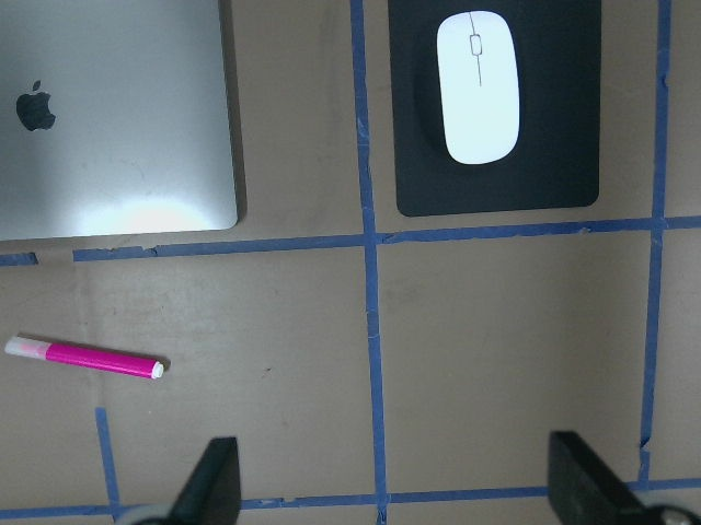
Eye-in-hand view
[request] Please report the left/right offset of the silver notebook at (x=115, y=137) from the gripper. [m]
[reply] That's 0.201 meters left.
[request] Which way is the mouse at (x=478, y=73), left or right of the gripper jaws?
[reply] Going by the photo, right.
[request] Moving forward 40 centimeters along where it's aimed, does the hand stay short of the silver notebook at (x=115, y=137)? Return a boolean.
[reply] false
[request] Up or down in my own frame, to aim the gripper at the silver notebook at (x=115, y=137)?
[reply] Move up.
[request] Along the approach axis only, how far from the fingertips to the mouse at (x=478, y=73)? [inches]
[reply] It's 9.4 inches.
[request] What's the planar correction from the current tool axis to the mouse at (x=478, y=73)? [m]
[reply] It's 0.080 meters right and 0.173 meters up in the gripper's frame.
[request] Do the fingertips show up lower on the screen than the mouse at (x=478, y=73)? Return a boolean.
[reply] True.
